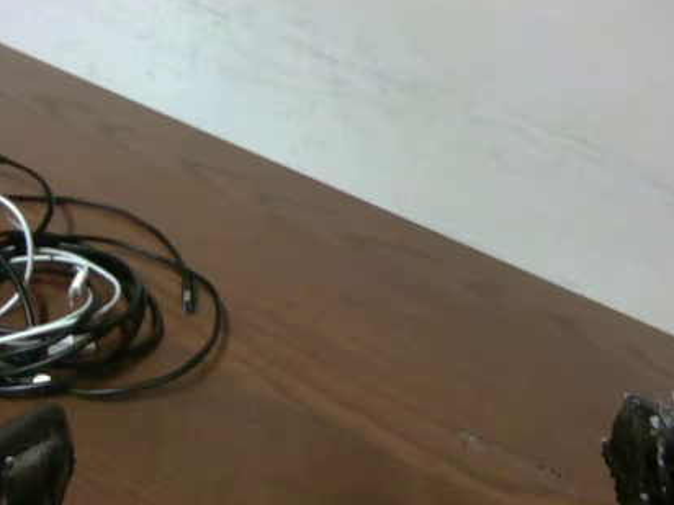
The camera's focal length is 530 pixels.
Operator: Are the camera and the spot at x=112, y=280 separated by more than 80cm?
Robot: no
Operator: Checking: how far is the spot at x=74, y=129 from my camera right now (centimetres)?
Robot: Somewhere near 57.1cm.
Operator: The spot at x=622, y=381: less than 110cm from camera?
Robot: yes
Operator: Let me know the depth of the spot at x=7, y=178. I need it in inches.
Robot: 17.8in, roughly.
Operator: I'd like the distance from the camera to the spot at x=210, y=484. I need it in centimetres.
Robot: Roughly 27.0cm.
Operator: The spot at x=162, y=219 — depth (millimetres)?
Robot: That's 471mm.
